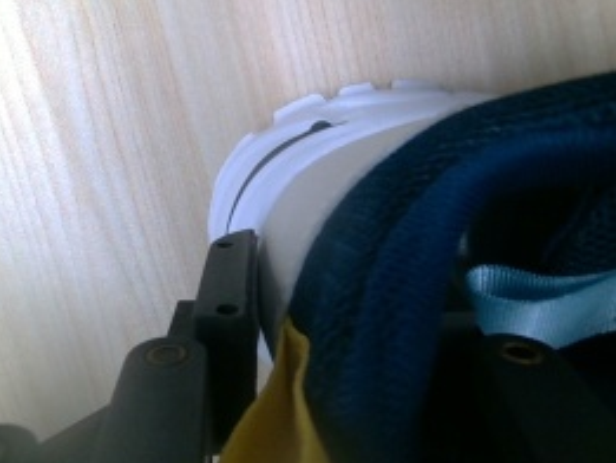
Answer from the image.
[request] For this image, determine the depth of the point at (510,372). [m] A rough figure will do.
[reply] 0.07 metres.
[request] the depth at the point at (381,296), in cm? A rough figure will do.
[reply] 7 centimetres.
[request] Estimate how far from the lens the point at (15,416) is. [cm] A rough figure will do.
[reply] 17 centimetres.
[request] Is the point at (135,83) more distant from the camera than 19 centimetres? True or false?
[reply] False.
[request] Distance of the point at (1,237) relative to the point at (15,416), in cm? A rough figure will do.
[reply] 6 centimetres.
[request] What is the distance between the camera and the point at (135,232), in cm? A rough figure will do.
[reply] 16 centimetres.
